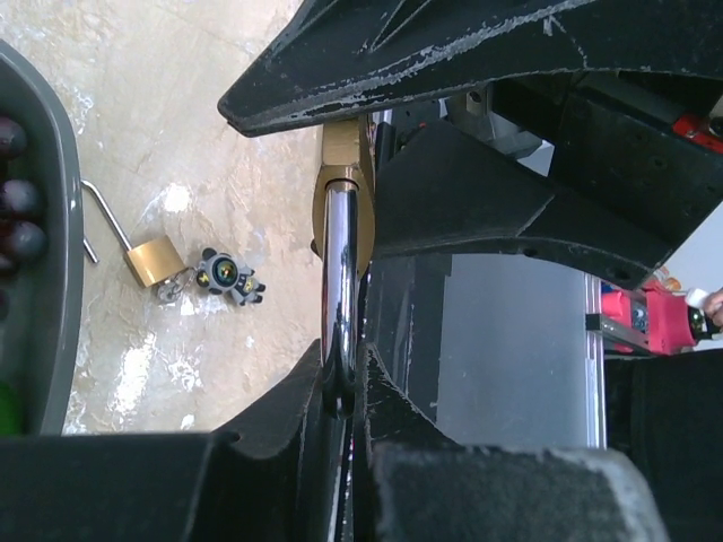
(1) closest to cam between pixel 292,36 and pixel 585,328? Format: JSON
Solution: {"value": "pixel 292,36"}
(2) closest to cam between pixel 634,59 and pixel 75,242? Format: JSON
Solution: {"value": "pixel 634,59"}
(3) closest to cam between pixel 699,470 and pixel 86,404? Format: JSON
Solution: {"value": "pixel 86,404"}
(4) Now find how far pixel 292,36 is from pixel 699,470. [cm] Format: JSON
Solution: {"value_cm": 112.1}
